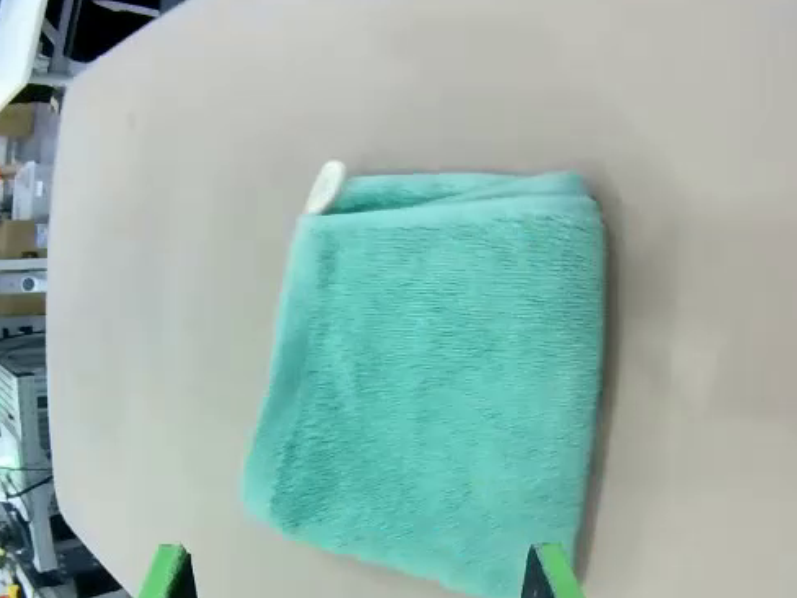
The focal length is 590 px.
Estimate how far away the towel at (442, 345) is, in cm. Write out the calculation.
True span: about 19.4 cm
Opposite edges: (397, 570), (478, 174)
Apparent span = sqrt((478 - 397)^2 + (570 - 174)^2) = 404 px
Distance from the camera = focal length * true span / apparent span = 590 * 19.4 / 404 = 28.3 cm
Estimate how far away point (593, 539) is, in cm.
22.7
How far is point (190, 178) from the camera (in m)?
0.423
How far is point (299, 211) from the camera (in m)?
0.339
